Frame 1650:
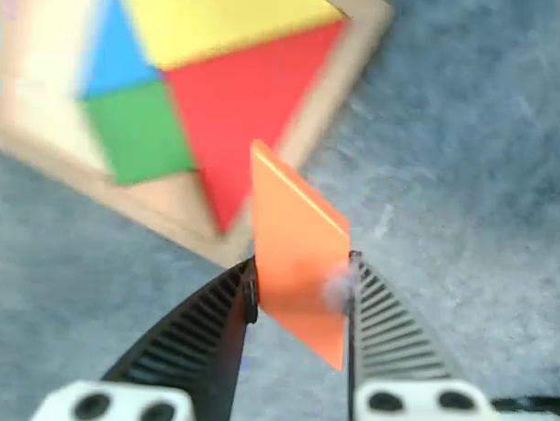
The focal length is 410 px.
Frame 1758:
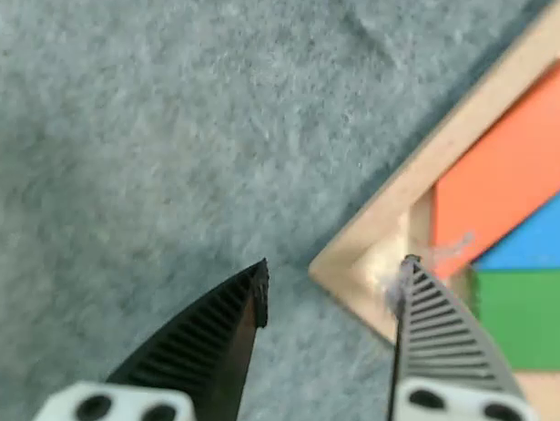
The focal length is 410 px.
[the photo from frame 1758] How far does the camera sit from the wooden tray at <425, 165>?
12.3 cm
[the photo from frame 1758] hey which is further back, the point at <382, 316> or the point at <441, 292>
The point at <382, 316>
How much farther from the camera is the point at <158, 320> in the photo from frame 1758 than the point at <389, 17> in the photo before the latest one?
2.3 cm
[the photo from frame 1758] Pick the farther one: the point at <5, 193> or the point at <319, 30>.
The point at <5, 193>
